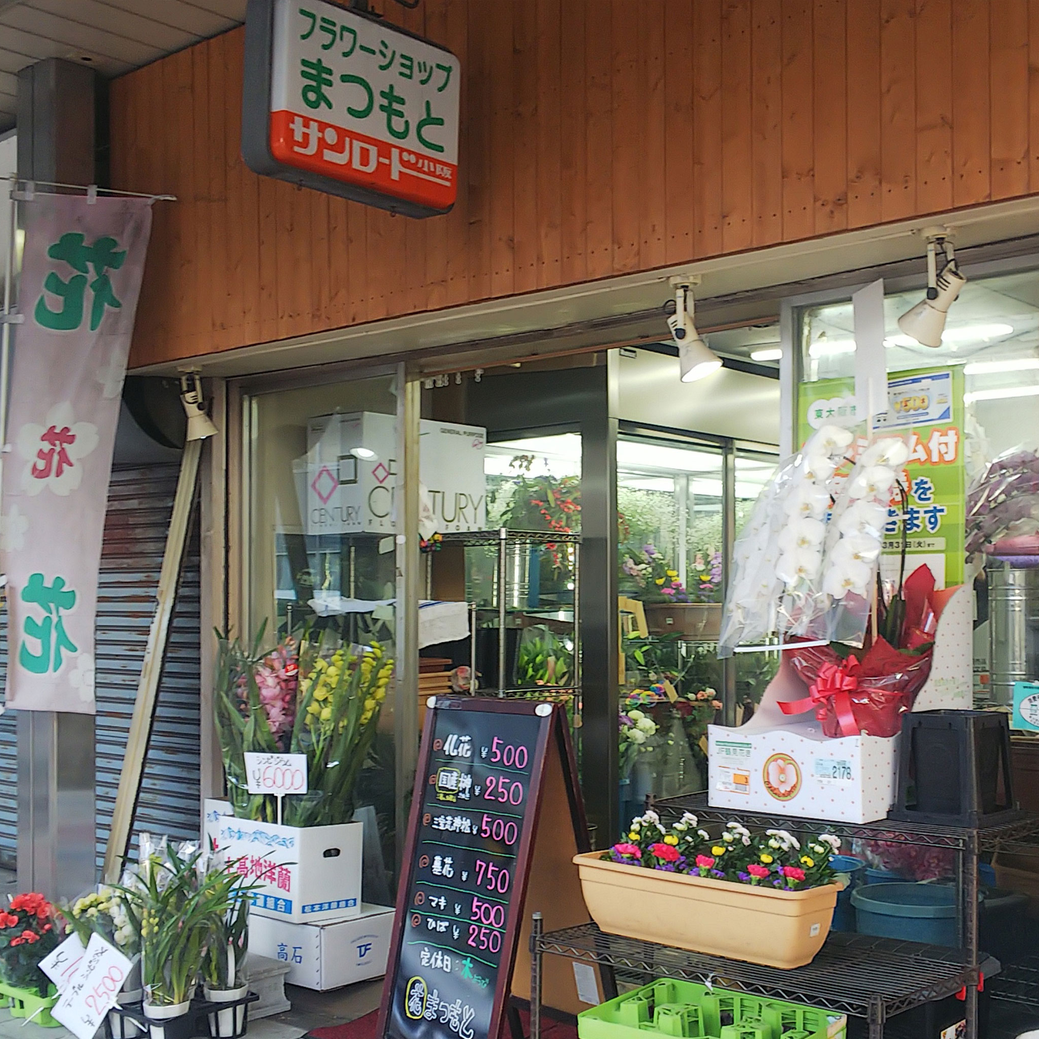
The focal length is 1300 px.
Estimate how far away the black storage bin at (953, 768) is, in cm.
326.2
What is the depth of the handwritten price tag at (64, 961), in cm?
445.3
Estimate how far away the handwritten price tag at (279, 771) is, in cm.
497.7
